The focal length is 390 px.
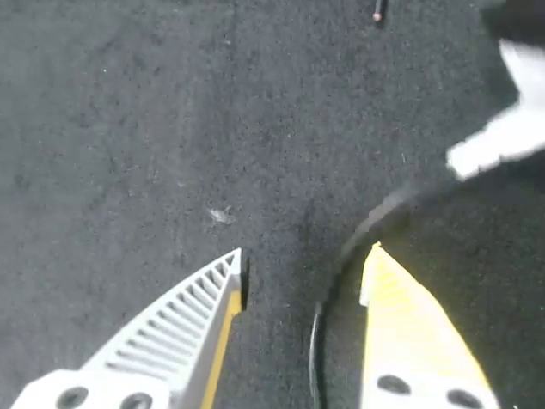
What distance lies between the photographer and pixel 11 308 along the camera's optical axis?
166 mm

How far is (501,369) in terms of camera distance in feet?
0.467

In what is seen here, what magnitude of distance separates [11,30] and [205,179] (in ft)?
0.392

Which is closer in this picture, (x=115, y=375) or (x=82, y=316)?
(x=115, y=375)

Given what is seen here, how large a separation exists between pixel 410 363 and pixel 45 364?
151 millimetres

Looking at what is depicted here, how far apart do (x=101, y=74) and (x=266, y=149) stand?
0.082 meters

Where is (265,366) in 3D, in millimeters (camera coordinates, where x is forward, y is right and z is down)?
(152, -3, 62)

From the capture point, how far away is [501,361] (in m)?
0.143

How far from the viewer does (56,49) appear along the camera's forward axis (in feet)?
0.576

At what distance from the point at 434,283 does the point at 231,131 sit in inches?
3.88

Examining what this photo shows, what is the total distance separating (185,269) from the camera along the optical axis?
15.9 cm

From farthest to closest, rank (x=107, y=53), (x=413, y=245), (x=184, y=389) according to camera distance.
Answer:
(x=107, y=53), (x=413, y=245), (x=184, y=389)

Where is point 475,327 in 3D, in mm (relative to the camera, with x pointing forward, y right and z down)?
(145, 74, 45)

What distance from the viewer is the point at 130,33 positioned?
0.172 m

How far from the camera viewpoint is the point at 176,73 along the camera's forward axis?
0.549 feet

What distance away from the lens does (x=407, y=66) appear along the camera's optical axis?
156mm

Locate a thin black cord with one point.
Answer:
(318,342)

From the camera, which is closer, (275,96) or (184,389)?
(184,389)
